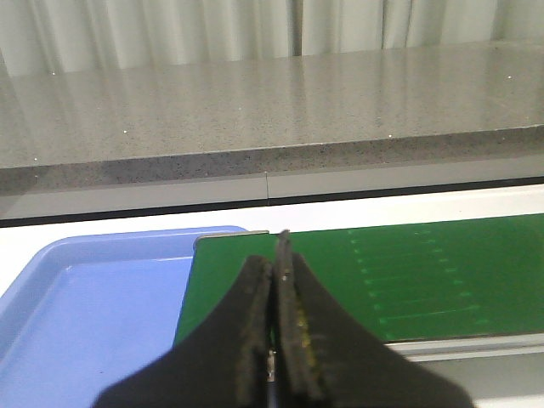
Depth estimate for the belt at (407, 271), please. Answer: 37.1cm.
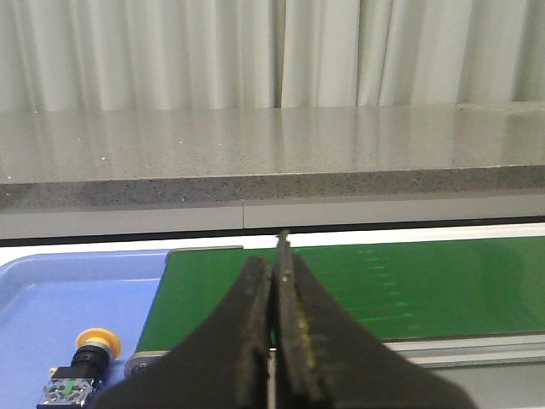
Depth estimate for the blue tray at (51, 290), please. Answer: 49.0cm.
